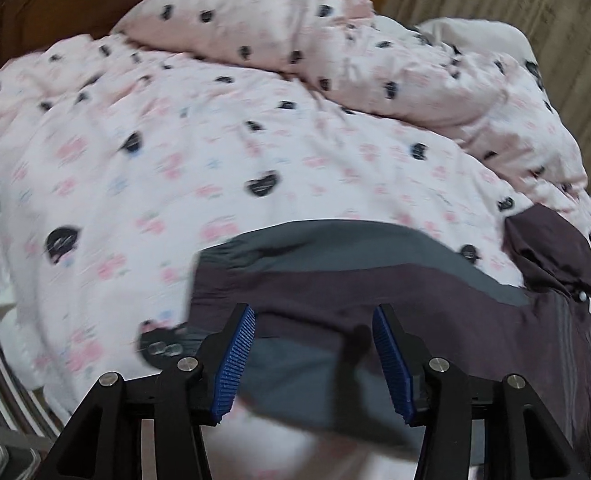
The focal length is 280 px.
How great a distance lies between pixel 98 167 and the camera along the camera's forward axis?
0.178 m

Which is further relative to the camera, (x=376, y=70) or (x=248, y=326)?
(x=376, y=70)

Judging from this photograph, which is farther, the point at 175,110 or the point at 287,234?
the point at 175,110

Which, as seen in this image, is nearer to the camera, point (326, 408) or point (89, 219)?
point (326, 408)

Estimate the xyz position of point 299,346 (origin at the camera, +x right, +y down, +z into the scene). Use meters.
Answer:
(0.002, 0.053, 0.129)

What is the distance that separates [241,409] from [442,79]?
49.1cm

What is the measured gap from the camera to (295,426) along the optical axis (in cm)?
11.5

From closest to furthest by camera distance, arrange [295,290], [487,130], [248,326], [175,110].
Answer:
[248,326]
[295,290]
[175,110]
[487,130]

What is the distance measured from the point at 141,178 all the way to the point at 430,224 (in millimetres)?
272

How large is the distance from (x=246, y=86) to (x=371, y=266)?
37.7cm

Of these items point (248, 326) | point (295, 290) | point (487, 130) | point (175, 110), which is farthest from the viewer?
point (487, 130)

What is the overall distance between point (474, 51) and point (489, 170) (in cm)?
55.4

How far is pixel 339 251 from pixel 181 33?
0.558 metres

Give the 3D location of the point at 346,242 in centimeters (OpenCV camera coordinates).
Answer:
(3.0, 0.2, 16.4)

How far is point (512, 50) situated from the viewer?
497mm

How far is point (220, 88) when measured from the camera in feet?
1.196

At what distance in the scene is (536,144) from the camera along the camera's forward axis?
308mm

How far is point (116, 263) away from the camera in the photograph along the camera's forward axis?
145 millimetres

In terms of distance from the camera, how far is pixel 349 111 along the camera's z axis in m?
0.409

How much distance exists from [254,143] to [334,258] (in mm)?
189

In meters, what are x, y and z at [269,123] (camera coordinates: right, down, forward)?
(-0.035, -0.152, 0.341)

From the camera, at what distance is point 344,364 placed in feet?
0.411

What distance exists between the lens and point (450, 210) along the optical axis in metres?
0.294
